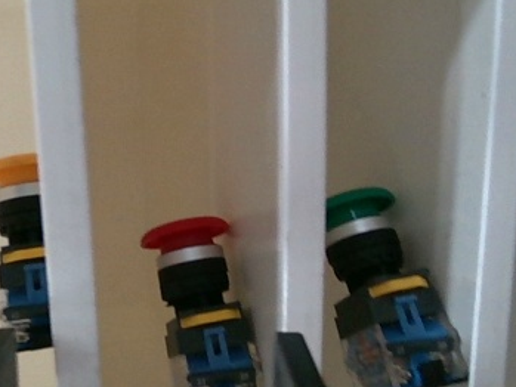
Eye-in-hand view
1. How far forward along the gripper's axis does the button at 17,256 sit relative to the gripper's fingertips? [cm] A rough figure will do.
6 cm
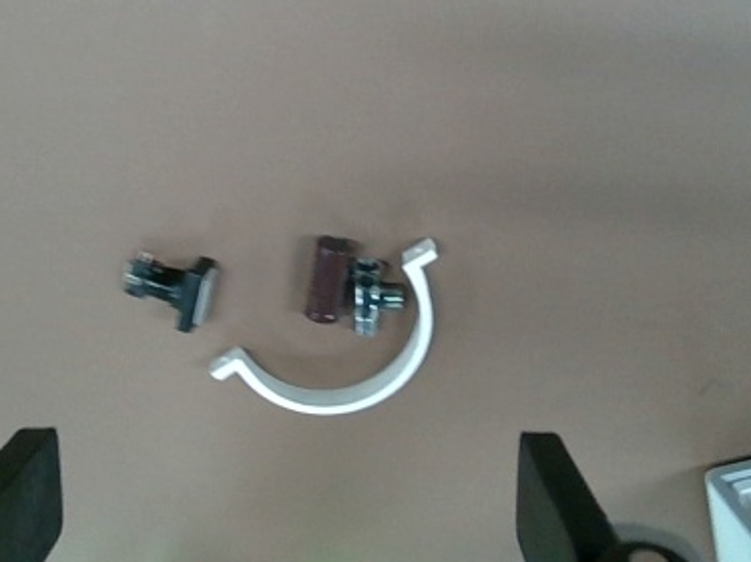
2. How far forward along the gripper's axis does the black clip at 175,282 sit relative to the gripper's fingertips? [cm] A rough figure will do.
42 cm
